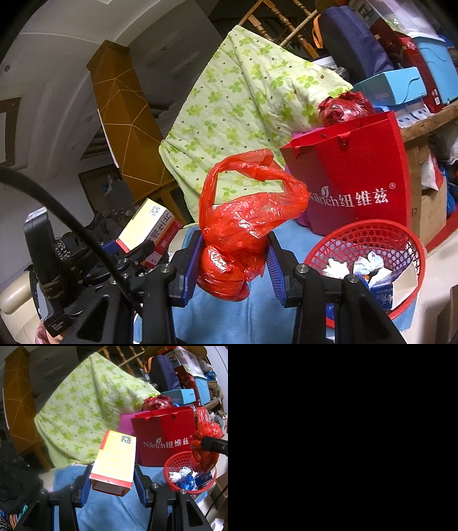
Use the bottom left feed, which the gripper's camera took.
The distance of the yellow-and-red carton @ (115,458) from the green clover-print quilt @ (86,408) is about 115.0 cm.
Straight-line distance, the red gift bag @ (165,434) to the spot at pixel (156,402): 25.8 cm.
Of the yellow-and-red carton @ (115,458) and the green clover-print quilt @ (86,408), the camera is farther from the green clover-print quilt.
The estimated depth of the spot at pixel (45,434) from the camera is 100.5 cm.
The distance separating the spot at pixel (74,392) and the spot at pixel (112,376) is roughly 50.7 cm.
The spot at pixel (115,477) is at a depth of 9.7 cm.
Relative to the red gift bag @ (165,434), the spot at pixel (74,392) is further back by 67.5 cm.
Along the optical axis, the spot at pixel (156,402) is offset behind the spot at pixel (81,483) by 47.7 cm.
